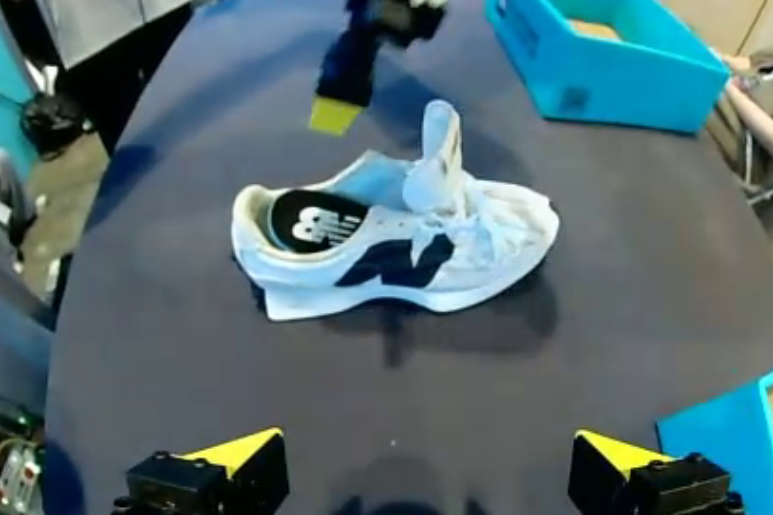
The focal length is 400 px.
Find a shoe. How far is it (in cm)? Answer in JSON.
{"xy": [426, 234], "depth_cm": 30.7}
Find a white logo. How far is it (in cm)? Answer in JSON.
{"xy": [320, 225], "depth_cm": 30.8}
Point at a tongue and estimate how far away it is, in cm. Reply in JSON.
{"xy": [433, 187], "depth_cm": 25.3}
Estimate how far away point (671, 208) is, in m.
0.45
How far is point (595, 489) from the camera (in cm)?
8.5
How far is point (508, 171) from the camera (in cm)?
44.9
